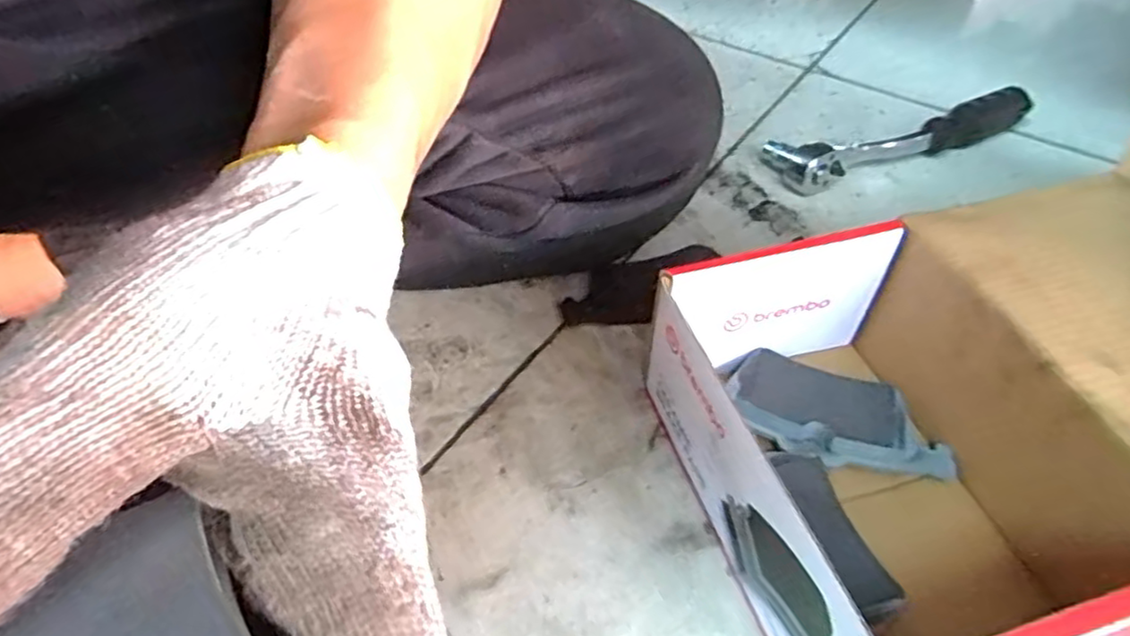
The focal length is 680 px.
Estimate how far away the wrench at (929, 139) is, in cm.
47.8
